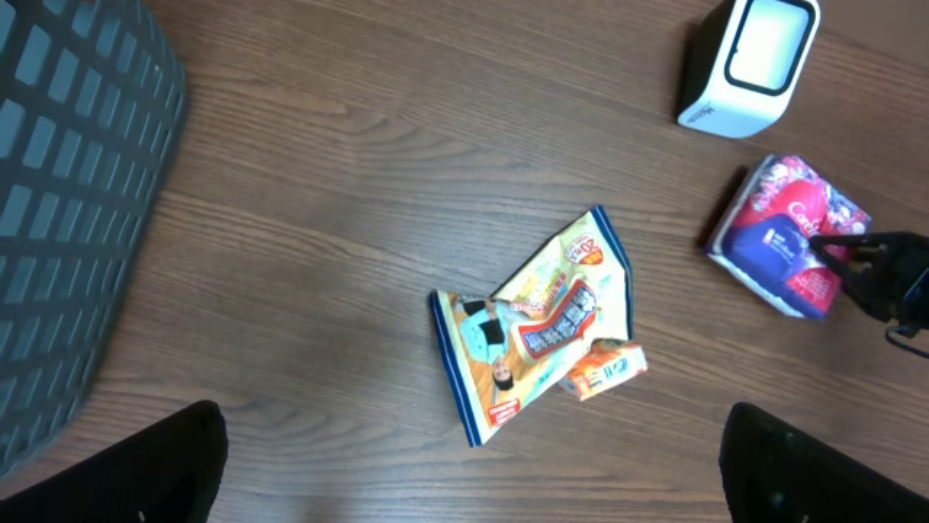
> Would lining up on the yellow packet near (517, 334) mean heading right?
Yes.
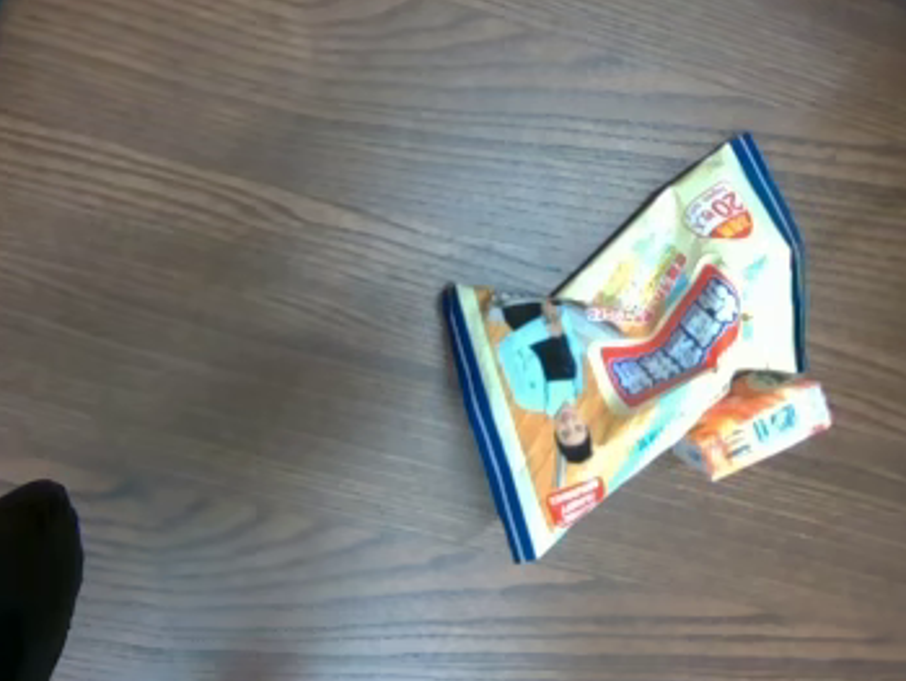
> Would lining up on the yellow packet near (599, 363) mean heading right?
Yes.
